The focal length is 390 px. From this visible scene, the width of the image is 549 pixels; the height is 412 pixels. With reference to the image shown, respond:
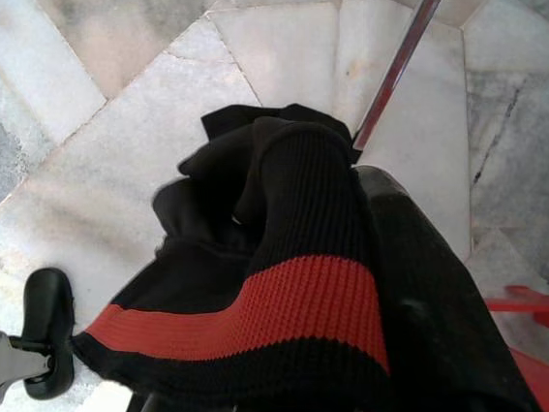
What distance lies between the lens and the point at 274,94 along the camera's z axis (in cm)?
67.0

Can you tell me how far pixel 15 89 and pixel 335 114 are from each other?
54.0 centimetres

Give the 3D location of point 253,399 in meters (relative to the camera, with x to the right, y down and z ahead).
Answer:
(-0.004, 0.033, 0.069)

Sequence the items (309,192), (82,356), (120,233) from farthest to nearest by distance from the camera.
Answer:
1. (120,233)
2. (82,356)
3. (309,192)

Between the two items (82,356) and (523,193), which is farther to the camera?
(523,193)

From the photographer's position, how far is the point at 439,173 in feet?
2.243

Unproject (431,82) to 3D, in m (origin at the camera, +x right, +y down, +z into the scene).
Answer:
(0.281, -0.220, 0.693)

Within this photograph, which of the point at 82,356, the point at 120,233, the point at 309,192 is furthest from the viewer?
the point at 120,233

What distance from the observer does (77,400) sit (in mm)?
629

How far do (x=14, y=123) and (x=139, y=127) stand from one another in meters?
0.206

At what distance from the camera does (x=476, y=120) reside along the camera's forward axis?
0.695 metres

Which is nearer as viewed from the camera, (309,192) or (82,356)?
(309,192)

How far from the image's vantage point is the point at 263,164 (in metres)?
0.088

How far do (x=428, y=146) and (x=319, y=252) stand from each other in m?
0.684

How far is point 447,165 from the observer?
68.6cm

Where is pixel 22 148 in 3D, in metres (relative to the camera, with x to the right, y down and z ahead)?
(-0.413, -0.094, 0.645)

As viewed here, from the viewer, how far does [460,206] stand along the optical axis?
0.682 m

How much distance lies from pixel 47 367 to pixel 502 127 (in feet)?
2.742

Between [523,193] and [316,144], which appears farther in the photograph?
[523,193]

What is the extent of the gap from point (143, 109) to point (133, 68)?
74 millimetres

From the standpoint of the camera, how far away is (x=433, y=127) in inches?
27.09

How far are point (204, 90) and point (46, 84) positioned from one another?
0.263 m

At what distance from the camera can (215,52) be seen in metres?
0.670
